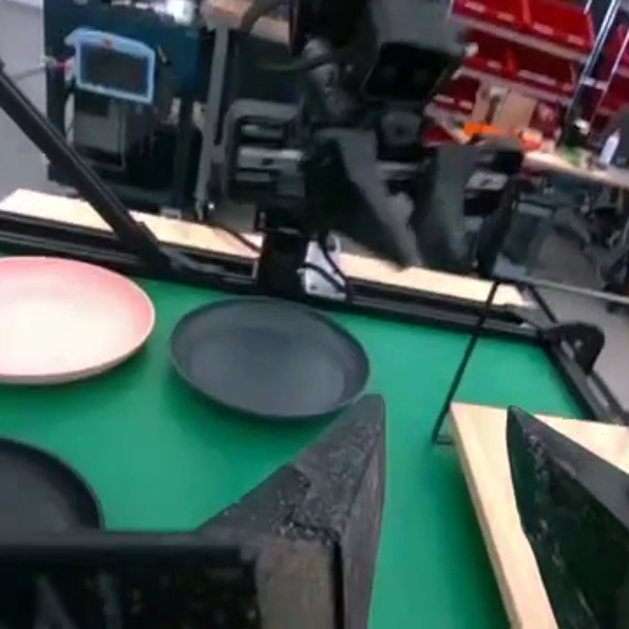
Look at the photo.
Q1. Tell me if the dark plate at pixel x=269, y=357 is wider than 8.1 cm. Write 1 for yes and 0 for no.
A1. 1

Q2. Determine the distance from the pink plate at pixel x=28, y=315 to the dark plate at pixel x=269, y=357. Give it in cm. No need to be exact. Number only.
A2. 22

